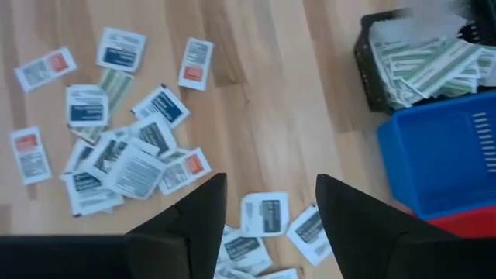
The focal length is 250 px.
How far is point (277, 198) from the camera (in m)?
0.298
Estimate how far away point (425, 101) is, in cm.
27.5
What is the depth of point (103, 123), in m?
0.291
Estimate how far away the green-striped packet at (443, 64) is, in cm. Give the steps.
Actual span ≈ 3.3 cm
Opposite edges: (434, 53), (453, 78)
Span in pixels = sqrt((453 - 434)^2 + (78 - 53)^2) = 31 px
Depth = focal length * actual span / span in pixels = 250 * 3.3 / 31 = 26.6 cm
